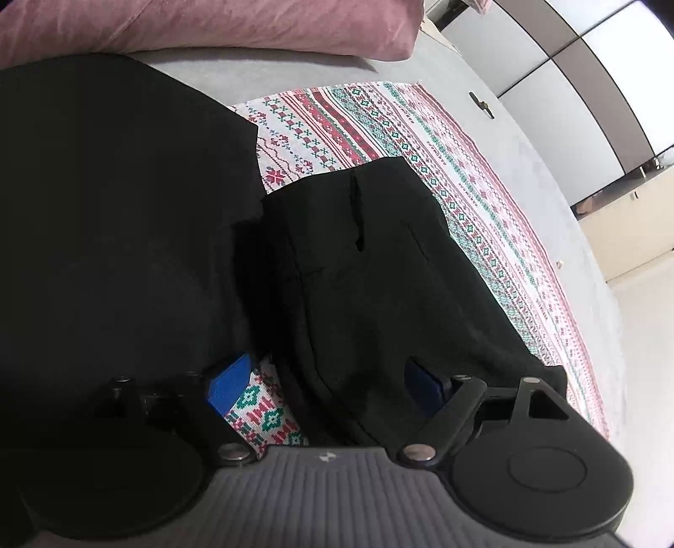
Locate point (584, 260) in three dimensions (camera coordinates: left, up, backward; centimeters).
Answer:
(-85.8, 8.7, -80.4)

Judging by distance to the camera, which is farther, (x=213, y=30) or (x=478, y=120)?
(x=478, y=120)

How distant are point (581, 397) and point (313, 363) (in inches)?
22.21

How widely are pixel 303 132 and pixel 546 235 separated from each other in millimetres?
572

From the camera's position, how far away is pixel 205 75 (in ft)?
0.705

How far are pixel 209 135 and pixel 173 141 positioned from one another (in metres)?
0.026

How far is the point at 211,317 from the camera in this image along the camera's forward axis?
148mm

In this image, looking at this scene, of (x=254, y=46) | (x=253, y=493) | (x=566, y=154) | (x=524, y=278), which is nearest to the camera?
(x=253, y=493)

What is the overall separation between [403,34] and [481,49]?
5.692 feet

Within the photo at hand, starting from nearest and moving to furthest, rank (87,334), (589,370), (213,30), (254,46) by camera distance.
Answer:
(87,334), (213,30), (254,46), (589,370)

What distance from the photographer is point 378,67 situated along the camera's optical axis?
0.398 m

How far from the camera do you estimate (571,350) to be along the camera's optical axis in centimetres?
43.4

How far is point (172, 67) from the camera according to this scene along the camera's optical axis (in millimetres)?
198

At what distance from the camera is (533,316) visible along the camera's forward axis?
35.8cm

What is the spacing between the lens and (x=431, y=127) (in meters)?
0.400

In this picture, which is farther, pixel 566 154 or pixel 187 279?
pixel 566 154

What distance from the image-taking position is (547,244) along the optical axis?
0.527 meters

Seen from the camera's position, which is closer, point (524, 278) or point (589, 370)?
point (524, 278)

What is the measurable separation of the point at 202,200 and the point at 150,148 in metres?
0.049

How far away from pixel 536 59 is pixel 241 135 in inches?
79.33

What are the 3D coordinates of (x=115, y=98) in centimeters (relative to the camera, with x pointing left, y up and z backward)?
(14.2, 12.4, -14.2)

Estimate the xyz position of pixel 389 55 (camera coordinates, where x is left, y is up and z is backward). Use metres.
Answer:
(-0.078, 0.313, -0.336)

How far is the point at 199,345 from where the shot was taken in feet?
0.462
